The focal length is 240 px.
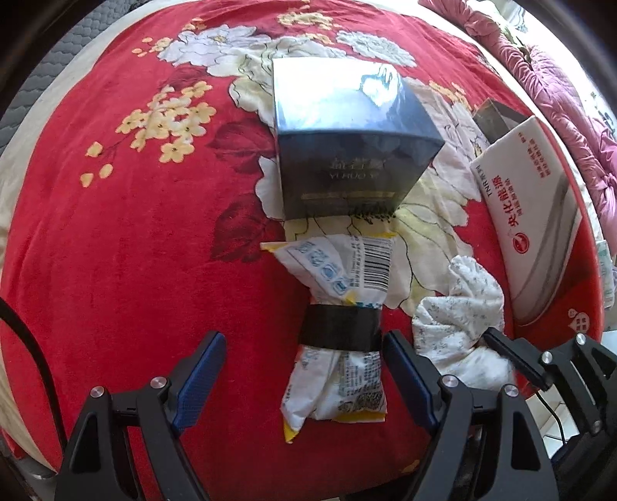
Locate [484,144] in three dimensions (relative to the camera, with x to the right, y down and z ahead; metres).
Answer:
(0.192, -0.135, 0.173)

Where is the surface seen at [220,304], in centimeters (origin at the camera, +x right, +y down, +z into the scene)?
(-4.5, 1.8, 11.8)

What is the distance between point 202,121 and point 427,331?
0.204 metres

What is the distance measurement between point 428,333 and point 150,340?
152 millimetres

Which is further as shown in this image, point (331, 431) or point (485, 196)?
point (485, 196)

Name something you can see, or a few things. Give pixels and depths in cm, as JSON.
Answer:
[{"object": "red floral bedspread", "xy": [135, 231], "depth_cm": 11.3}, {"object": "dark glossy box", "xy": [347, 143], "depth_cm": 8.4}, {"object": "crumpled white tissue packet", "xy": [339, 278], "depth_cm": 10.4}, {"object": "cloth", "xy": [459, 316], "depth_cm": 11.1}]

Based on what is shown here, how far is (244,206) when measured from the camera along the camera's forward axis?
0.133 metres

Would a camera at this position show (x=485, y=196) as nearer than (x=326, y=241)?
No

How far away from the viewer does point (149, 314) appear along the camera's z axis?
0.352 feet

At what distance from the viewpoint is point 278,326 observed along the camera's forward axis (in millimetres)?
121

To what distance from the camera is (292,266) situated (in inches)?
4.18

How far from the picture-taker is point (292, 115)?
8.0cm

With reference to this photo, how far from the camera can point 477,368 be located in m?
0.096

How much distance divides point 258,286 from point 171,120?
14.6cm

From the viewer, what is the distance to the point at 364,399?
0.098 meters

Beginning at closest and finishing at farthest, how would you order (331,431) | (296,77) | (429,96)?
(296,77), (331,431), (429,96)

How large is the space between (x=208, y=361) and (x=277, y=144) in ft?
0.309

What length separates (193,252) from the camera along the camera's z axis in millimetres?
120
